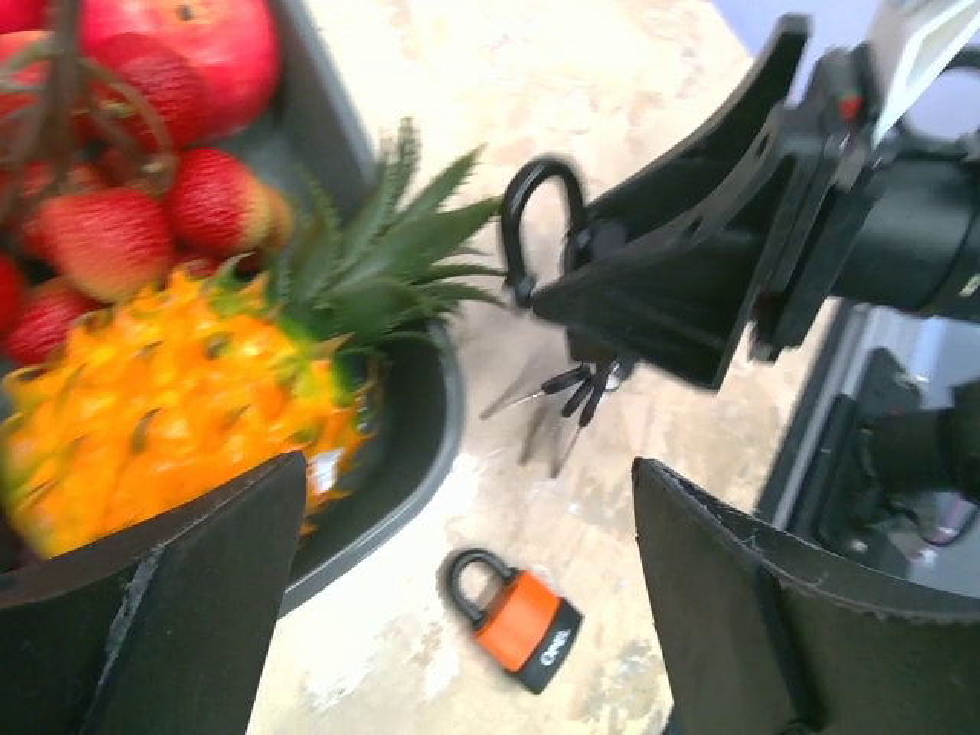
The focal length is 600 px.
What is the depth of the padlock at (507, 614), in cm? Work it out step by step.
Real span ~ 7.2 cm
Endpoints: (447, 569), (564, 658)
Span in pixels = sqrt((564 - 447)**2 + (658 - 569)**2) = 147 px
Depth = focal length * real span / span in pixels = 600 * 7.2 / 147 = 29.4 cm
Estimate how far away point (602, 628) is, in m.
0.336
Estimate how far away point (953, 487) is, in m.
0.415
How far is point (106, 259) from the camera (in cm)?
19.0
